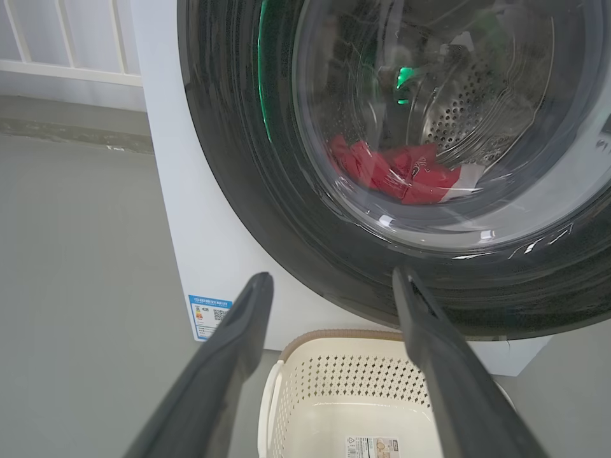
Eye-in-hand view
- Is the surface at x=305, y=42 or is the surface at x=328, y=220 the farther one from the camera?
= surface at x=328, y=220
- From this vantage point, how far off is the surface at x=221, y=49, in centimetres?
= 24.3
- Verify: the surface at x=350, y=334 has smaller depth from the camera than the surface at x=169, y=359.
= Yes
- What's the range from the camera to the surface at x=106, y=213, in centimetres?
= 76.8
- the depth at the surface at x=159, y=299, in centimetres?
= 59.1
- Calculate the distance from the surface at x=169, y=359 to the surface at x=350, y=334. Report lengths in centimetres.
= 28.3
